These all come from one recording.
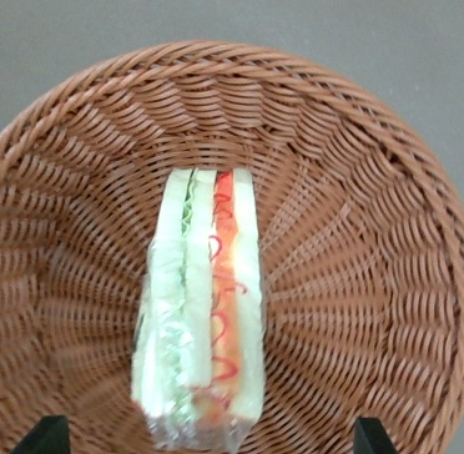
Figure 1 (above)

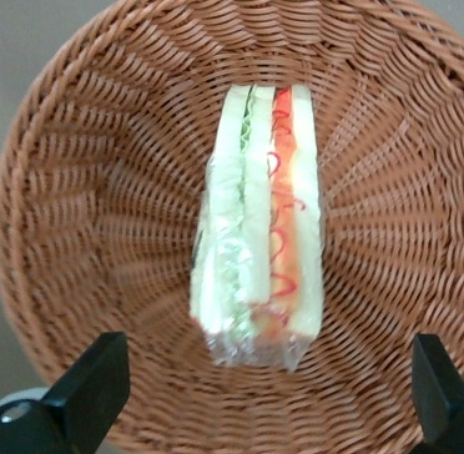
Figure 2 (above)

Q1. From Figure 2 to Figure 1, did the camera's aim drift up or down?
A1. up

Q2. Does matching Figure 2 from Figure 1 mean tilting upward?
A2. no

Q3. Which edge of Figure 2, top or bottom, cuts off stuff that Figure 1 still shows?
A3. top

